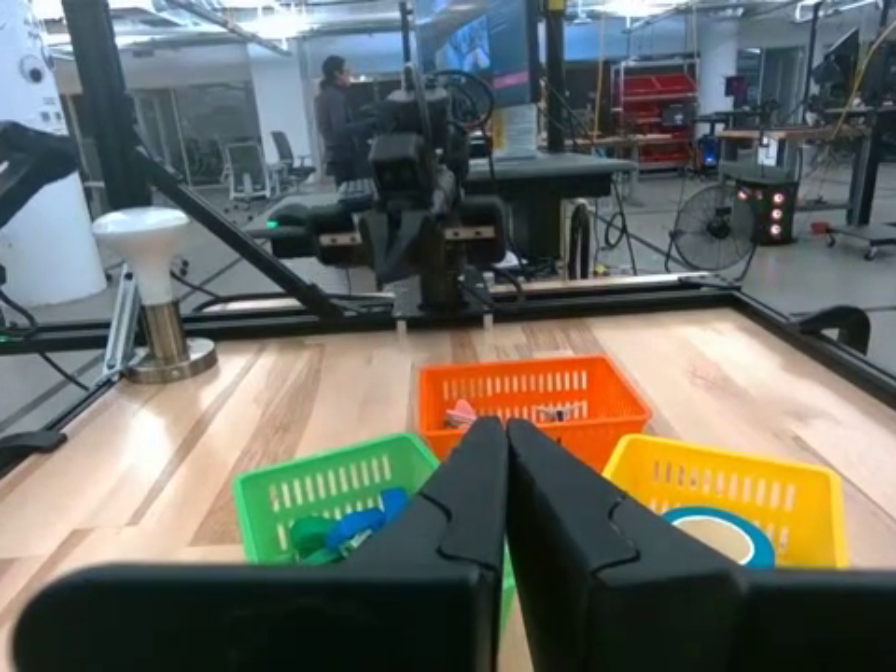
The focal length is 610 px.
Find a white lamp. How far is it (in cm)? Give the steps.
Pixel: (137, 230)
Endpoints: (137, 208), (173, 380)
Size in the image = √((173 − 137)² + (380 − 208)²) = 176 px
Actual size ≈ 18.2 cm
Depth = focal length × actual size / size in the image = 610 × 18.2 / 176 = 63.1 cm
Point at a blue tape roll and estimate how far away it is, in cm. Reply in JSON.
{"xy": [758, 549], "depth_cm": 30.8}
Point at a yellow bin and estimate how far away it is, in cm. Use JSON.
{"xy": [779, 493], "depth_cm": 32.9}
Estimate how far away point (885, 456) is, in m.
0.428
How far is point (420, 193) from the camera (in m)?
0.556
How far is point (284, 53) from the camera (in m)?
3.904
